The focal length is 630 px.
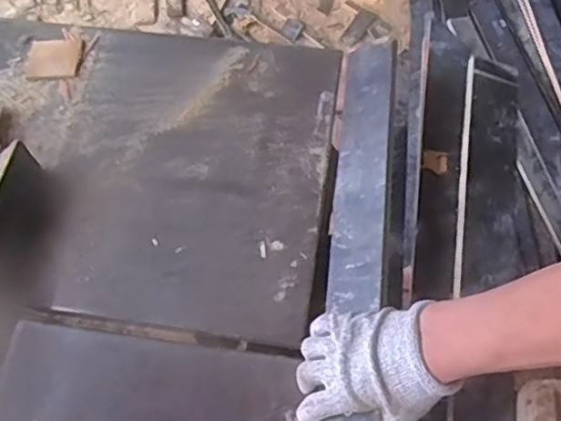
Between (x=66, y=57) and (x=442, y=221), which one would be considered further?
(x=66, y=57)

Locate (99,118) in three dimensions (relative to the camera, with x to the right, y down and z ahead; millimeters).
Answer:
(-221, -113, 773)

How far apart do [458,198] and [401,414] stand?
27.1 centimetres

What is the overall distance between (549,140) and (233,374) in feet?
3.704

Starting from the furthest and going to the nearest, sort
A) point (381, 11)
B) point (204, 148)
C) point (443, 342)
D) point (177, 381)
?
point (381, 11) → point (204, 148) → point (177, 381) → point (443, 342)

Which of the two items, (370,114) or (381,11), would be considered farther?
(381,11)

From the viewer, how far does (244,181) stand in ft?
2.414

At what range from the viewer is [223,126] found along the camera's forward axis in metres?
0.766

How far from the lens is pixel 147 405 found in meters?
0.634

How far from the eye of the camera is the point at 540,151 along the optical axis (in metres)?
1.471

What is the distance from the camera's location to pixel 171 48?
812 millimetres

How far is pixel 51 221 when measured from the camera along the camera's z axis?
725 millimetres

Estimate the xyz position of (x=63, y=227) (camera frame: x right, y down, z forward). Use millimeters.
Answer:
(-247, 19, 720)

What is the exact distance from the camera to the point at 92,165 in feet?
2.455

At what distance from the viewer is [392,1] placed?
1.794 m

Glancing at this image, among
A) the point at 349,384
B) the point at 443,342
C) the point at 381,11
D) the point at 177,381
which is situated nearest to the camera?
the point at 443,342

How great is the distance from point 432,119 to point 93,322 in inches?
17.77

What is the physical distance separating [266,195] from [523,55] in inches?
45.47

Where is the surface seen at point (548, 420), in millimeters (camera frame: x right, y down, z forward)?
(240, 188, 557)

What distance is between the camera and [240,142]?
29.78 inches

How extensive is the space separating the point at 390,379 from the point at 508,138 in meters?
0.351

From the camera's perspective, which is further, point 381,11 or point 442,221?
point 381,11

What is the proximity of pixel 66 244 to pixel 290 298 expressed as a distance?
260mm
